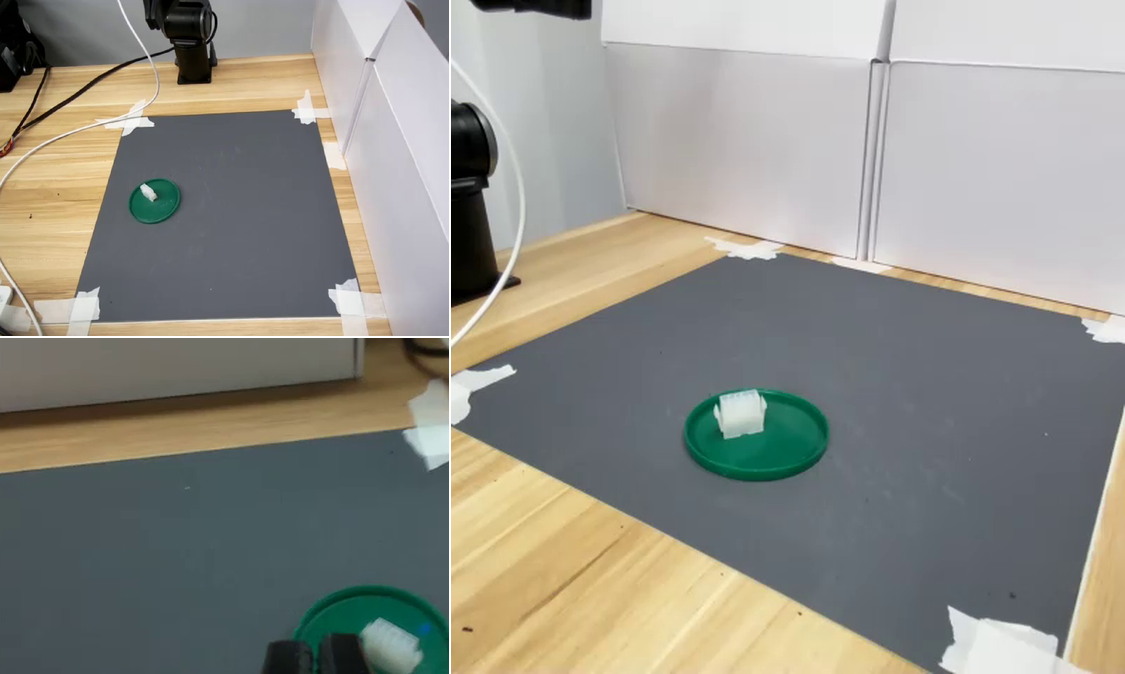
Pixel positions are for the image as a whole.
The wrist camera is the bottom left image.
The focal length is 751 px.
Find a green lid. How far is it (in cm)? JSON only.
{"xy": [434, 668], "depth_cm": 37.7}
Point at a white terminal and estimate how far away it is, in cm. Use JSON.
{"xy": [390, 649], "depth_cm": 37.6}
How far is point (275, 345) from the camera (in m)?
0.549
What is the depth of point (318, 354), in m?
0.555
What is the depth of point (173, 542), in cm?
46.1
